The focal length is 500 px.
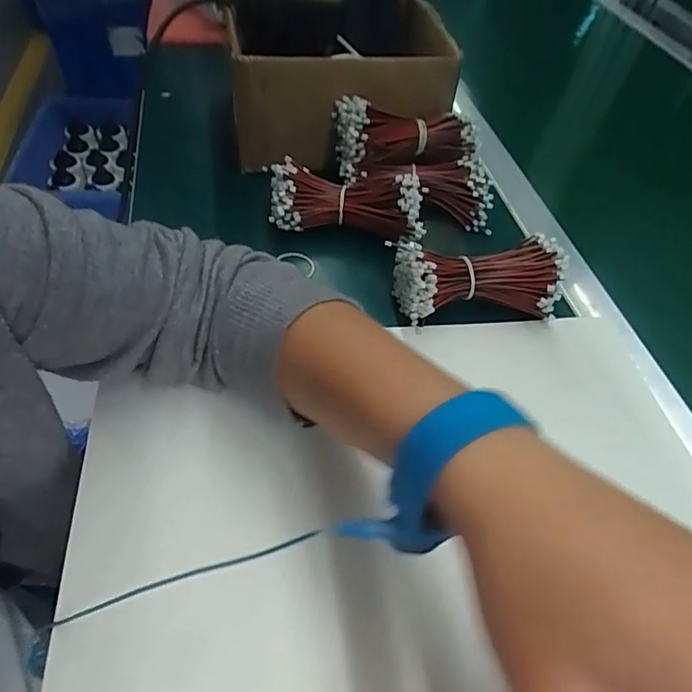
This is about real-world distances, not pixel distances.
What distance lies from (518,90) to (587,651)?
0.92 metres

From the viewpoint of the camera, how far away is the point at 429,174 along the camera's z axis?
44.9cm

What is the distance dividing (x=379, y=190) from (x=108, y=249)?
23.3 centimetres

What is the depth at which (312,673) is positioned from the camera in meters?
0.25

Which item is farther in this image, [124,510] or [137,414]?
[137,414]

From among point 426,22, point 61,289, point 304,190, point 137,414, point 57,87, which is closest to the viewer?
point 61,289

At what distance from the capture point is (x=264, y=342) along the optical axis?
0.25 metres

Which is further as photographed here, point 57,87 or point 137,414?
point 57,87

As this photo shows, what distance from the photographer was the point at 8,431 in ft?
0.79

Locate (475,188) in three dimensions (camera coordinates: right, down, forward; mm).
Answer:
(116, -142, 448)

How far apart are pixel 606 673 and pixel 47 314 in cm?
24.4

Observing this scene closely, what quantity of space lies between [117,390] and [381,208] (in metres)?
0.24

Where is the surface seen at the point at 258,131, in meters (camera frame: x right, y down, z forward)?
(-0.082, -0.200, 0.465)

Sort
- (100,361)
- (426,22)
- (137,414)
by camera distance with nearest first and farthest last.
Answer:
(100,361) < (137,414) < (426,22)

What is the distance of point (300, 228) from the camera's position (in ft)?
1.39

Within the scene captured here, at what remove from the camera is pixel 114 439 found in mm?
294

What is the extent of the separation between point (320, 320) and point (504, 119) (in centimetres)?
92.2

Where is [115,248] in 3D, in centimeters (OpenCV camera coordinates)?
(-11.5, -4.9, 24.8)

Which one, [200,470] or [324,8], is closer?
[200,470]

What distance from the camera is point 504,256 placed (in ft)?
1.22

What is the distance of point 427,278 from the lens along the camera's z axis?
35.0 centimetres

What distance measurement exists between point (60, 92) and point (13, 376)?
153.9 cm

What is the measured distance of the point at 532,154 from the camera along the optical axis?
116.6 cm
